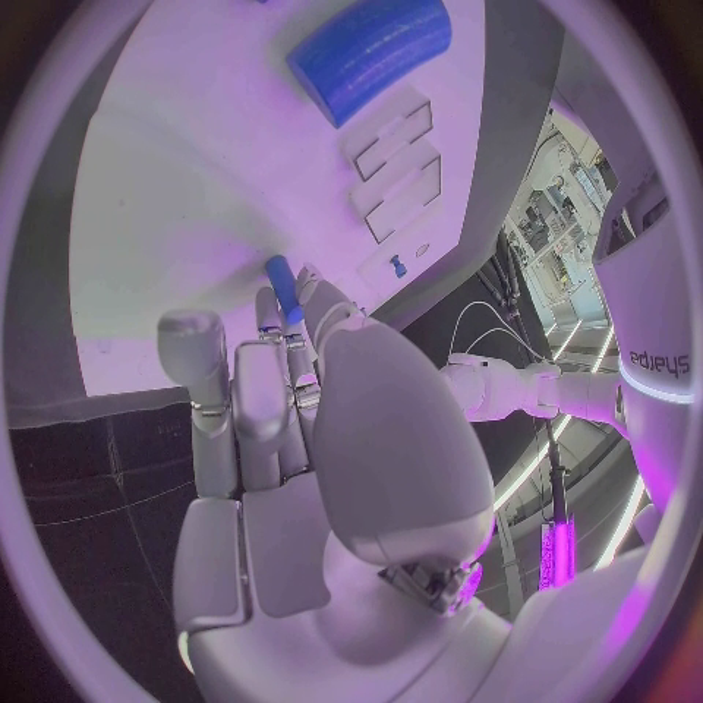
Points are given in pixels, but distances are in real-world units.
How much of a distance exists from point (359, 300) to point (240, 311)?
0.164m

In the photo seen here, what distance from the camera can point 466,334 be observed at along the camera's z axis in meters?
0.675

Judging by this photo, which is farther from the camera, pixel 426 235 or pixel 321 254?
pixel 426 235

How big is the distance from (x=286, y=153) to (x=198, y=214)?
0.054 meters

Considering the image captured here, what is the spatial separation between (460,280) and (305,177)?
2.108ft

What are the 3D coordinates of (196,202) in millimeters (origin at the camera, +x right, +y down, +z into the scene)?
(-76, -61, 76)

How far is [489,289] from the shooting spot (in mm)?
621

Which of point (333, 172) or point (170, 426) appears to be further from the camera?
point (170, 426)

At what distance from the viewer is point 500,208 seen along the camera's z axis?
0.269 m

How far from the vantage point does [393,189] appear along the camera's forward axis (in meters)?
0.119

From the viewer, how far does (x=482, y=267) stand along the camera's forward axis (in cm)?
63.5

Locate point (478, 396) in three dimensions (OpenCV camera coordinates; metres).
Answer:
(0.241, 0.064, 0.307)

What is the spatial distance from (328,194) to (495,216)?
1.229 feet

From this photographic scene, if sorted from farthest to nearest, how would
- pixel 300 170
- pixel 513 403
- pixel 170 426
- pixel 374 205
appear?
pixel 170 426
pixel 513 403
pixel 374 205
pixel 300 170

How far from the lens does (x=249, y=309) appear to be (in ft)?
0.572

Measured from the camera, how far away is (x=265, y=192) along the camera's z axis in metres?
0.095

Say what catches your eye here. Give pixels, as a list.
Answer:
- slim blue peg (281, 287)

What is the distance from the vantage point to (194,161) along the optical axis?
0.196 ft
